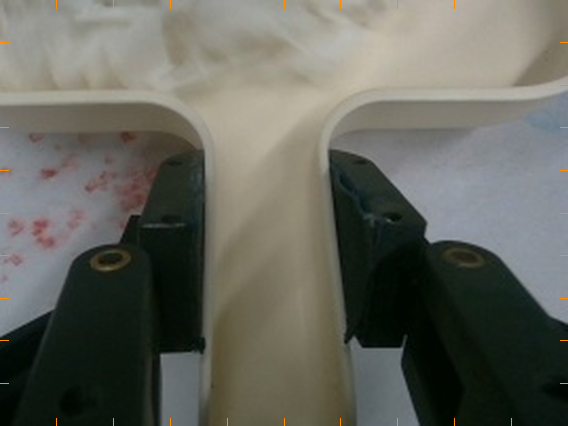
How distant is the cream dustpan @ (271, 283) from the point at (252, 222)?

roughly 0.015 m

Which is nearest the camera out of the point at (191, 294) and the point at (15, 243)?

the point at (191, 294)

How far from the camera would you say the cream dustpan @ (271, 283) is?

roughly 0.098 m

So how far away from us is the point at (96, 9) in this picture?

roughly 0.113 m

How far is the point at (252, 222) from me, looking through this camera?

roughly 0.103 m

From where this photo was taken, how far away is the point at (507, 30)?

roughly 0.130 m

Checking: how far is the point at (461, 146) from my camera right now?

roughly 0.138 m

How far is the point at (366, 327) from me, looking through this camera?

roughly 0.080 m

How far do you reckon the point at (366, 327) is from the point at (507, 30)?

roughly 0.097 m

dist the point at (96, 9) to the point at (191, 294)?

roughly 0.084 m

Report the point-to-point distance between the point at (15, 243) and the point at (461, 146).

roughly 0.128 m

